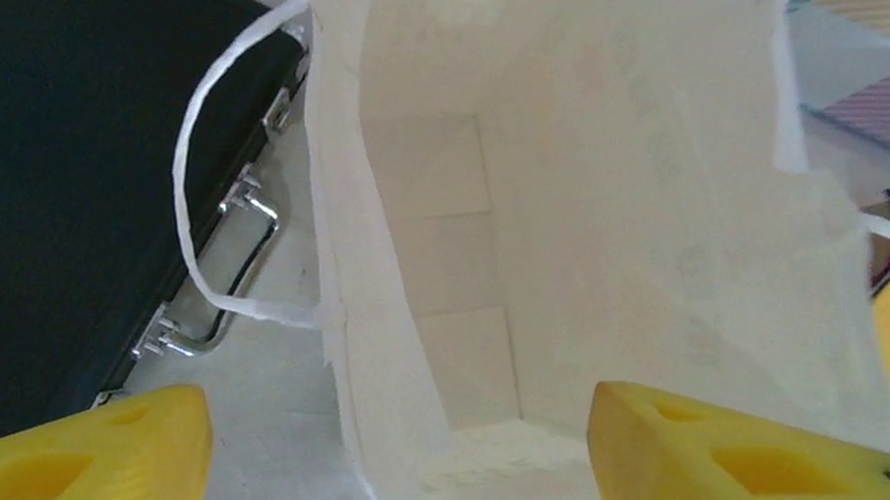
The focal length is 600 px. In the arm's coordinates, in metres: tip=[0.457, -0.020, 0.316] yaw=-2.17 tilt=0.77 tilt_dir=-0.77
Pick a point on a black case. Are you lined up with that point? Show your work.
Black case: at (69, 41)
Spot straight below the gripper: (372, 405)
Offset right in the picture ~ -0.150 m
Offset up in the picture ~ 0.187 m
Picture right, in the arm's axes = (cos(yaw), sin(yaw)) = (cos(-2.17), sin(-2.17)) = (-0.564, -0.826)
Picture up, in the arm's axes = (-sin(yaw), cos(yaw)) = (0.826, -0.564)
Move = offset right * picture right + offset up * picture up = -0.150 * (-0.564, -0.826) + 0.187 * (0.826, -0.564) = (0.239, 0.018) m
Target = tip + move = (0.457, -0.020) + (0.239, 0.018) = (0.696, -0.002) m
Distance to move = sqrt(0.239**2 + 0.018**2) = 0.240 m
Lined up (within 0.02 m)? 0.240 >= 0.02, so no
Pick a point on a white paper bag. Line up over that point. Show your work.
White paper bag: at (557, 209)
Spot straight below the gripper: (372, 405)
Offset right in the picture ~ 0.118 m
Offset up in the picture ~ 0.088 m
Picture right, in the arm's axes = (cos(yaw), sin(yaw)) = (cos(-2.17), sin(-2.17)) = (-0.564, -0.826)
Picture up, in the arm's axes = (-sin(yaw), cos(yaw)) = (0.826, -0.564)
Move = offset right * picture right + offset up * picture up = 0.118 * (-0.564, -0.826) + 0.088 * (0.826, -0.564) = (0.006, -0.147) m
Target = tip + move = (0.457, -0.020) + (0.006, -0.147) = (0.463, -0.167) m
Distance to move = sqrt(0.006**2 + (-0.147)**2) = 0.147 m
Lined up to begin with (within 0.02 m)? 0.147 >= 0.02, so no
